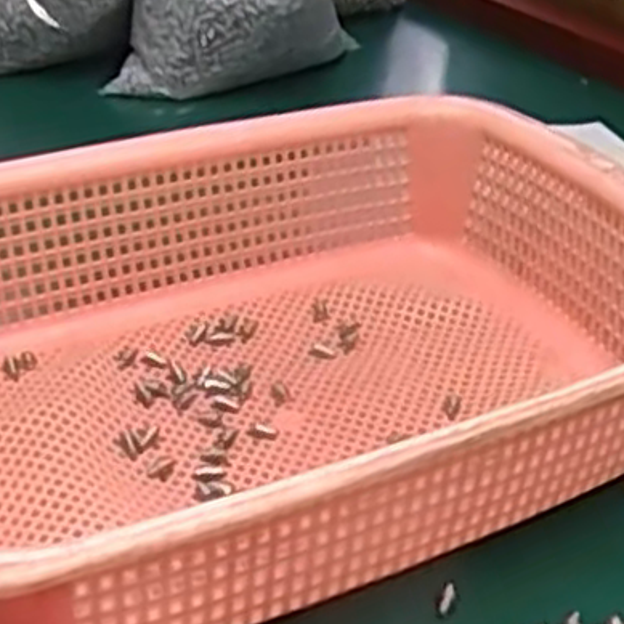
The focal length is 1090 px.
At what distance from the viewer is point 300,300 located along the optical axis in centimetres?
49.2

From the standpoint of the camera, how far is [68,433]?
415mm

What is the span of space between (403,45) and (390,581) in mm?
541

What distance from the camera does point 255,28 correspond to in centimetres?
65.7

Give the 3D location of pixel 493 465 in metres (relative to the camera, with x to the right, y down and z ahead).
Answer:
(0.055, 0.046, 0.334)

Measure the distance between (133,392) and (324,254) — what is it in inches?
4.65

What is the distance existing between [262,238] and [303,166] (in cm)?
3.8

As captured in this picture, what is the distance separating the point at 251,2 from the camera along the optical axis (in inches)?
25.42

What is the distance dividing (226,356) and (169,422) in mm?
49

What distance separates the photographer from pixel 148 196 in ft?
1.520

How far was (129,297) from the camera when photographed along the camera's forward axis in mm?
480

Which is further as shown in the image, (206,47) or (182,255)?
(206,47)

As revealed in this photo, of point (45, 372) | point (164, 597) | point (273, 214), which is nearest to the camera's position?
point (164, 597)

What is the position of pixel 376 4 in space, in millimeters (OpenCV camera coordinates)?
(49, -236, 814)

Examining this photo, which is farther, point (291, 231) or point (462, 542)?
point (291, 231)

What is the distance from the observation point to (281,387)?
1.433ft

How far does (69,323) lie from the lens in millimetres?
468

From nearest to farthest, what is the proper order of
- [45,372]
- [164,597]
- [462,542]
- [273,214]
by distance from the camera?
[164,597] < [462,542] < [45,372] < [273,214]

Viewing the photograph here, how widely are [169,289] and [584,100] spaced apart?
0.365 metres

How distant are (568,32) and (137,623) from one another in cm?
59.6

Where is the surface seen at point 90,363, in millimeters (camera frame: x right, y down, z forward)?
(-89, 20, 451)

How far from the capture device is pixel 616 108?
0.713 meters
